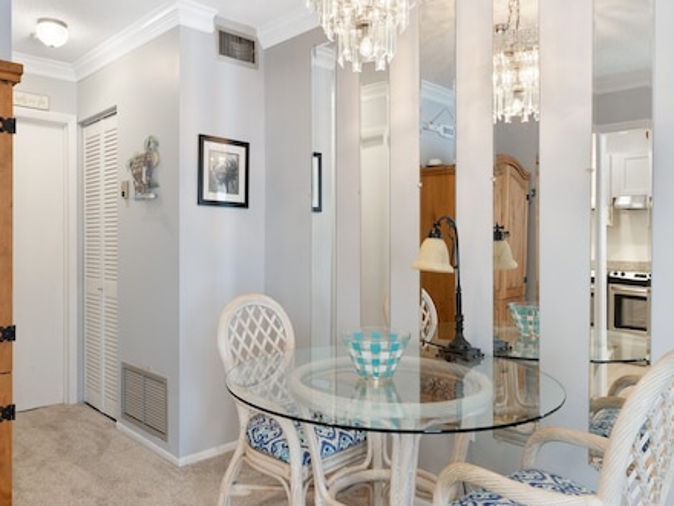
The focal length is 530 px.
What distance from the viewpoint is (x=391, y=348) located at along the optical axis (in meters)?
1.94

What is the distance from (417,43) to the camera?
2606 mm

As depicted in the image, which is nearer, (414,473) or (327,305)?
(414,473)

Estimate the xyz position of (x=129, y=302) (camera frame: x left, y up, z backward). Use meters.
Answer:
(1.40, -0.33, -3.49)

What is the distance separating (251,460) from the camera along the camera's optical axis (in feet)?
7.27

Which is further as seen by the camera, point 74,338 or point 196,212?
point 74,338

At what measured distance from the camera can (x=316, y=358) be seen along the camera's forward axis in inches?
92.3

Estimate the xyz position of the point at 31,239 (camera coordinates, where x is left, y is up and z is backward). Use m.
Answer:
(2.35, 0.10, -3.94)

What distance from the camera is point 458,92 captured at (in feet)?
8.05

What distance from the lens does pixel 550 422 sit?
7.33 feet

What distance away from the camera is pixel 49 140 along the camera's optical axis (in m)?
4.02

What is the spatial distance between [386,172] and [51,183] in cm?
282

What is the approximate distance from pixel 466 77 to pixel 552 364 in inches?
50.5

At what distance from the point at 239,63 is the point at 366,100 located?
100 centimetres

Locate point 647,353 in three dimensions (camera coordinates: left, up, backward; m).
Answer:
(-1.10, -0.36, -1.99)

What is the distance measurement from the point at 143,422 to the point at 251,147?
6.25 ft

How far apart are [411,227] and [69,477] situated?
7.57 ft

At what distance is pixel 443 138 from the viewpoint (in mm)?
2520

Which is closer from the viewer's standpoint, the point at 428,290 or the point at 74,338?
the point at 428,290

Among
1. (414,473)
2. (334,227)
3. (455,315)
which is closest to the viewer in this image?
(414,473)

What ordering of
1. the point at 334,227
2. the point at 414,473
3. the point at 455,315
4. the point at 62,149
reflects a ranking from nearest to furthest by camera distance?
the point at 414,473
the point at 455,315
the point at 334,227
the point at 62,149

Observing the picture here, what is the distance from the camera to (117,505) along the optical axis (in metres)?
2.59

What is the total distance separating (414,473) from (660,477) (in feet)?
2.42
